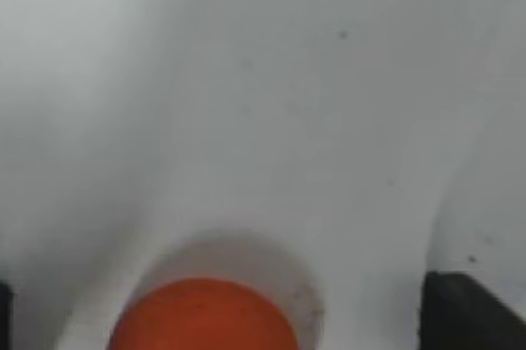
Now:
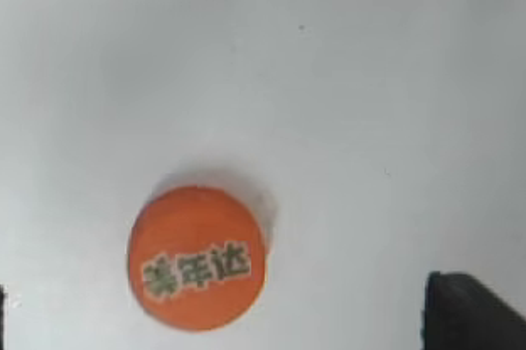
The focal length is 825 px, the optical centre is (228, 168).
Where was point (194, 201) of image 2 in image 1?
[199, 311]
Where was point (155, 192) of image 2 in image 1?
[138, 292]
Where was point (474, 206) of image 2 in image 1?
out of view
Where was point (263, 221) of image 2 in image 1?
[299, 321]
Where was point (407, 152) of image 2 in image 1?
[511, 223]
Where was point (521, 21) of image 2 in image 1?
out of view
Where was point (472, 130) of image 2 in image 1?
out of view
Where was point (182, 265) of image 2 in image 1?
out of view
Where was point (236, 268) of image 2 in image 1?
out of view
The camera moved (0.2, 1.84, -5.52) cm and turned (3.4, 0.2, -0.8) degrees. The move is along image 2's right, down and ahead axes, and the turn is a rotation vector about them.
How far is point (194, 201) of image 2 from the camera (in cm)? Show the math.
Same point in image 1: (199, 311)
Lens distortion: small
Corrected for the turn = (199, 311) rotated by (-3.4, -0.2, 0.8) degrees = (193, 362)
Disparity in y = 362 - 201 = 161 px
Pixels from centre = 362 - 168 = 194 px
Depth = (focal length · move down - pixels from centre · move ahead) / disparity = (825 · 1.84 - 194 · (-5.52)) / 161 = (1518 - (-1070.88)) / 161 = 2588.88 / 161 = 16.1 cm
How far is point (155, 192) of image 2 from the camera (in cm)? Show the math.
Same point in image 1: (138, 292)
Lens distortion: small
Corrected for the turn = (138, 292) rotated by (-3.4, -0.2, 0.8) degrees = (132, 341)
Disparity in y = 341 - 192 = 149 px
Pixels from centre = 341 - 168 = 173 px
Depth = (focal length · move down - pixels from centre · move ahead) / disparity = (825 · 1.84 - 173 · (-5.52)) / 149 = (1518 - (-954.96)) / 149 = 2472.96 / 149 = 16.6 cm
